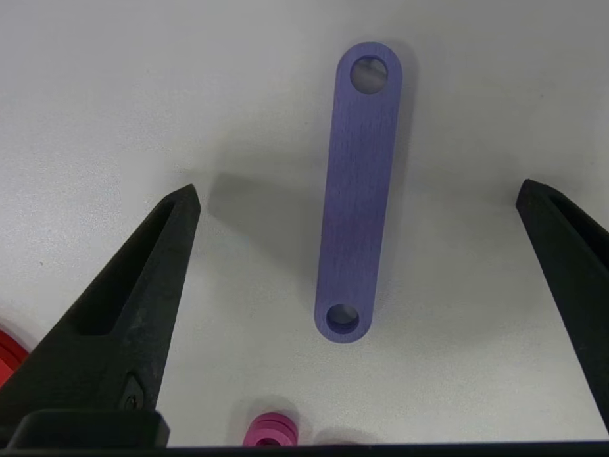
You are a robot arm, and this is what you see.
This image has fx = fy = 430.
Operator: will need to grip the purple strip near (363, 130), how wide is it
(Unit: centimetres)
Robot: Roughly 1.7 centimetres
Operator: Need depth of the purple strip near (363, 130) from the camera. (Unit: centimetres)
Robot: Roughly 11.7 centimetres
